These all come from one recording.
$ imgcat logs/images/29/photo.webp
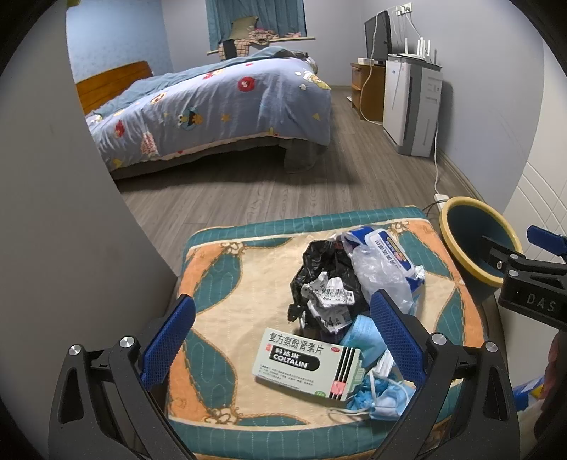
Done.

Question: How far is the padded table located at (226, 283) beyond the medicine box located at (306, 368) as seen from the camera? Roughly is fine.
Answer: 14 cm

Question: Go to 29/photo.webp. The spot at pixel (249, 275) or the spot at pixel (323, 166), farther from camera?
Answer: the spot at pixel (323, 166)

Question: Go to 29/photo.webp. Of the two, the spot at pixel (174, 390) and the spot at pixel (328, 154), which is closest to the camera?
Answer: the spot at pixel (174, 390)

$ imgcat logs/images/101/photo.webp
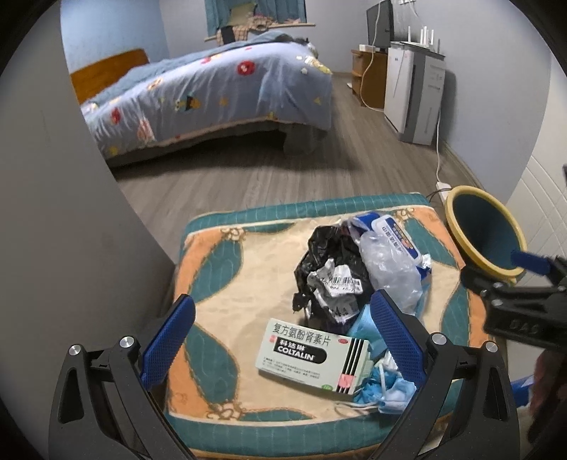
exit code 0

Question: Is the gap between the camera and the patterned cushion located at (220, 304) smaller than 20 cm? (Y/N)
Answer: N

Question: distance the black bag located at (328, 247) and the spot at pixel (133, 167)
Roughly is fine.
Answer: 146 cm

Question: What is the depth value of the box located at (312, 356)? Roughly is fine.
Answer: 23 cm

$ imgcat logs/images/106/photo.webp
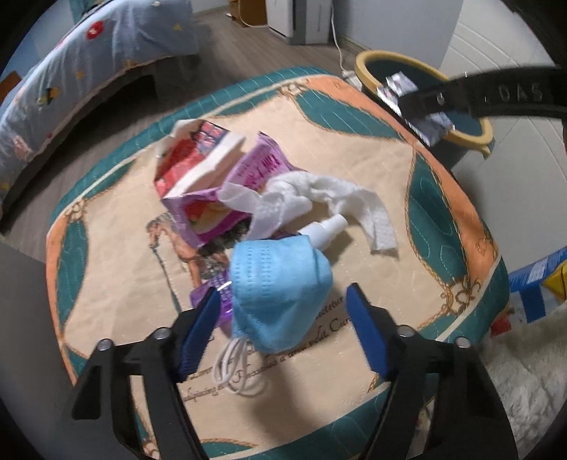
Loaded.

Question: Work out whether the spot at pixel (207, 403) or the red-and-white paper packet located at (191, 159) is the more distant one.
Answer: the red-and-white paper packet located at (191, 159)

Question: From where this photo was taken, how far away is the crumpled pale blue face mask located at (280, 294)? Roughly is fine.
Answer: 11 cm

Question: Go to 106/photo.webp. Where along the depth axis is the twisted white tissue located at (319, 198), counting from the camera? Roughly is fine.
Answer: 17 cm

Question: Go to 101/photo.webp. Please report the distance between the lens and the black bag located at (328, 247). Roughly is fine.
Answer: 29 cm

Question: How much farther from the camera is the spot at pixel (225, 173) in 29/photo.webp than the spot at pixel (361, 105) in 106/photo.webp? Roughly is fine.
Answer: 86 cm

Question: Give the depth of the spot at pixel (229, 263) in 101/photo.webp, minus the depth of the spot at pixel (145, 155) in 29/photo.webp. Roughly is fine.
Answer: -64 cm

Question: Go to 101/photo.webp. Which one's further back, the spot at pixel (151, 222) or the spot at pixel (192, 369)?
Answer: the spot at pixel (151, 222)

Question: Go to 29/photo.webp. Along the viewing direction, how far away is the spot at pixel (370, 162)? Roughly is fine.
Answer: 107 cm

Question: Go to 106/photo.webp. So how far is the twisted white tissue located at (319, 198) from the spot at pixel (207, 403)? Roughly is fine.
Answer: 19 cm

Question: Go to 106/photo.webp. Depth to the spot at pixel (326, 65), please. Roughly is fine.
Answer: 71 cm

